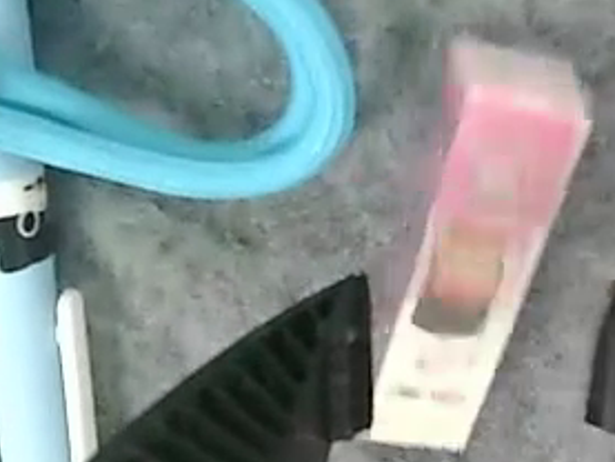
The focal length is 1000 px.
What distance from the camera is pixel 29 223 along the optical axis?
0.158m

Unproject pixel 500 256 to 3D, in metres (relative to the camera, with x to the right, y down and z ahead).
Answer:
(0.027, 0.004, 0.141)

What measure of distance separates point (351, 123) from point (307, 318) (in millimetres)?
34

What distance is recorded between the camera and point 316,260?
0.161 m

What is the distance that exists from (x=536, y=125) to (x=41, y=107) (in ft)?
0.227

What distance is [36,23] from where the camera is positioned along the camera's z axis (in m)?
0.158

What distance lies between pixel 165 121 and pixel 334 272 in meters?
0.035

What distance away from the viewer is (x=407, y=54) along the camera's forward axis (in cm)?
15.0

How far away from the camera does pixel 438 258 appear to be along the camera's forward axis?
5.58 inches

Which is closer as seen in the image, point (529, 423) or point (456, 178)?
point (456, 178)

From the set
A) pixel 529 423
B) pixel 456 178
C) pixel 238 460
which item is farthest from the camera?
pixel 529 423

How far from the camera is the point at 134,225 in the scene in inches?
6.41

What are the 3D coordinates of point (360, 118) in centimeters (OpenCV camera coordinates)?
(0.8, -1.7, 15.3)

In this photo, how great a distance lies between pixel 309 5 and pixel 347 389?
5.3 cm

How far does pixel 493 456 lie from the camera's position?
16.6cm

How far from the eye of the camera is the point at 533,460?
0.543 ft

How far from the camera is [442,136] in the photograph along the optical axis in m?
0.141

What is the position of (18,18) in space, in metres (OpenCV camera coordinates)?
(-0.042, -0.031, 0.153)

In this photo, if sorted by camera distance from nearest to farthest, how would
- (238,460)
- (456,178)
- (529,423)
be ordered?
1. (238,460)
2. (456,178)
3. (529,423)

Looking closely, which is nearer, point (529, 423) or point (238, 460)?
point (238, 460)

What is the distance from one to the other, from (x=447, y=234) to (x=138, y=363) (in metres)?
0.059

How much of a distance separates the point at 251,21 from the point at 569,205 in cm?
5.6
